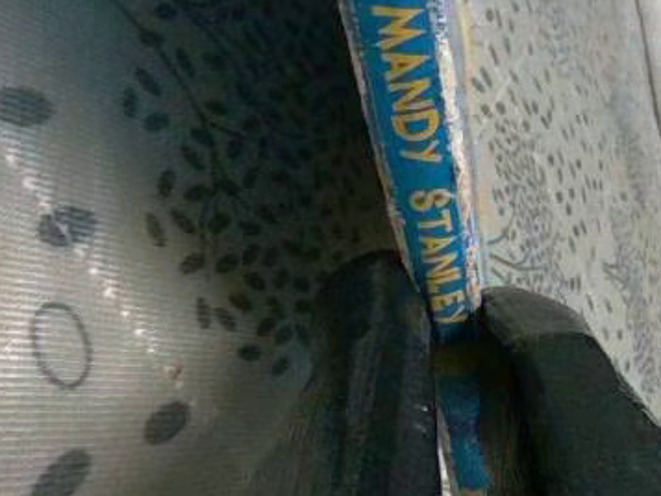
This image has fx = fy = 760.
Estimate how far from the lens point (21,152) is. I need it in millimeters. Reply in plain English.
Point (21,152) lies at roughly 87 millimeters from the camera.
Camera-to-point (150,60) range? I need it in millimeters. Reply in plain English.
Relative to the camera, point (150,60) sits at a depth of 102 millimeters.
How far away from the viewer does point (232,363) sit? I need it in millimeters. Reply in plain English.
In this image, the depth of point (232,363) is roughly 104 millimeters.
